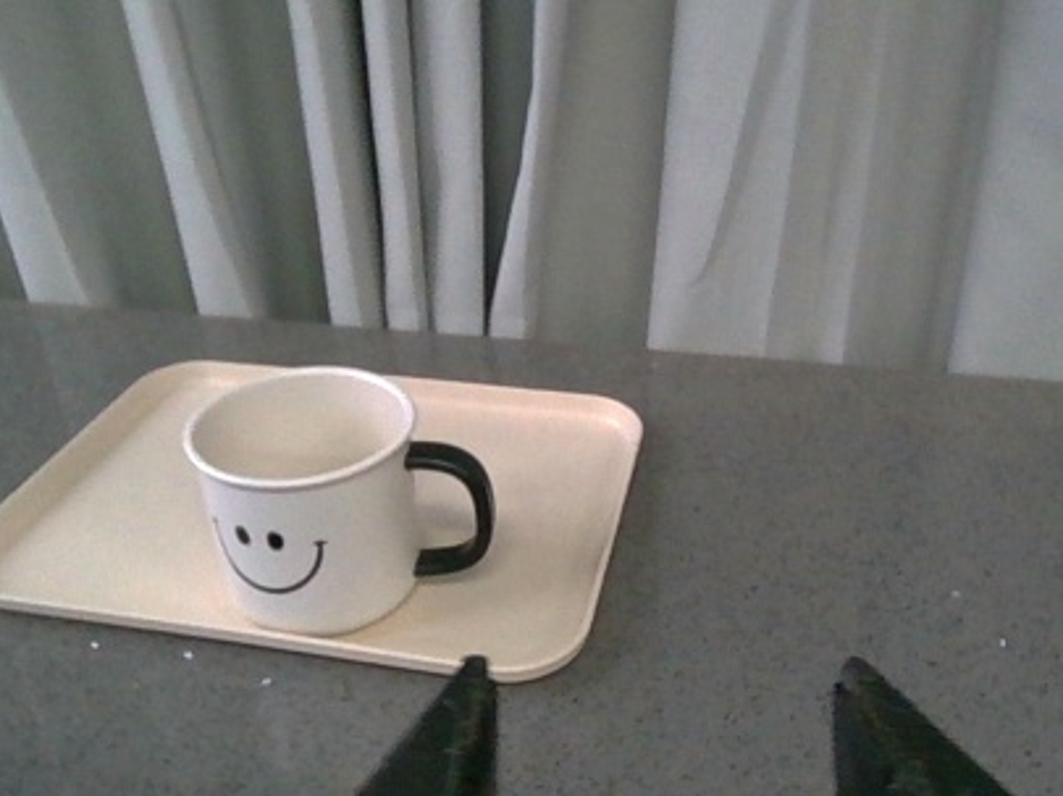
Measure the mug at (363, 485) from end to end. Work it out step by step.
Physical size ≈ 10.8 cm
Endpoints: (214, 535), (465, 451)
Apparent size = √((465 − 214)² + (535 − 451)²) = 265 px
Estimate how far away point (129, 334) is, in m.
0.709
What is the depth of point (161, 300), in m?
0.765
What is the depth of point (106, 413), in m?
0.592
